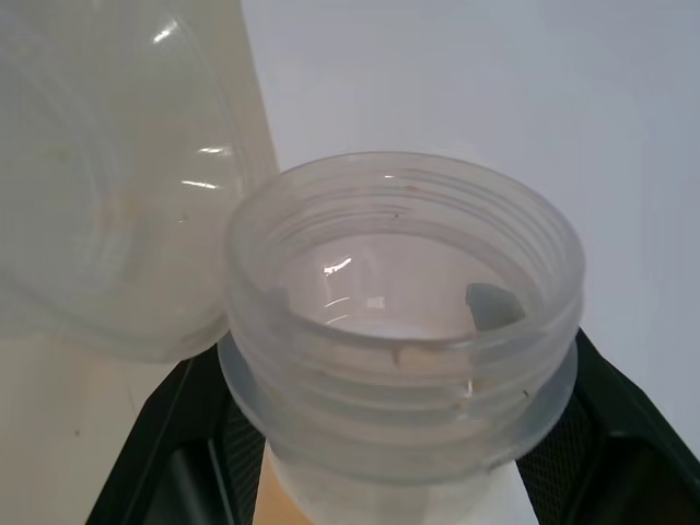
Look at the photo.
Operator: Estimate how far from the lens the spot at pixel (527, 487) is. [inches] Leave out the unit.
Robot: 3.0
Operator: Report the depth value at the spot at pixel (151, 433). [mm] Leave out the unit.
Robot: 61
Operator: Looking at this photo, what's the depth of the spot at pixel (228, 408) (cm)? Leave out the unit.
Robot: 6.3
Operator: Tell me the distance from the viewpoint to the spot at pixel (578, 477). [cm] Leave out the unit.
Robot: 6.4
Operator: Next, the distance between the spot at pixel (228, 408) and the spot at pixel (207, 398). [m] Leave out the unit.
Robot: 0.004
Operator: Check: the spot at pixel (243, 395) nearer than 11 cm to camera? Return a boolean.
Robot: True
